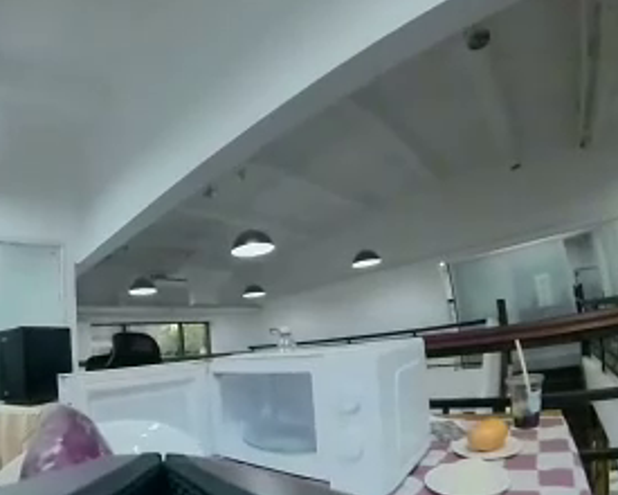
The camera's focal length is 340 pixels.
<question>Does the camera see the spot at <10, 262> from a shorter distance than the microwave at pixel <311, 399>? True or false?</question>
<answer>False</answer>
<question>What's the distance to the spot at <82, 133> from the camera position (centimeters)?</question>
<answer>318.6 centimeters</answer>
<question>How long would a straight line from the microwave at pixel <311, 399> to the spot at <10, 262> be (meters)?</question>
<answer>3.705 meters</answer>
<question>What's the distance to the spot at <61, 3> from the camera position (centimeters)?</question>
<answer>190.0 centimeters</answer>
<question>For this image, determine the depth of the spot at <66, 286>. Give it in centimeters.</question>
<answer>307.5 centimeters</answer>
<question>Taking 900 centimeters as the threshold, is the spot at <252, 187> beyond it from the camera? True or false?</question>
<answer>False</answer>
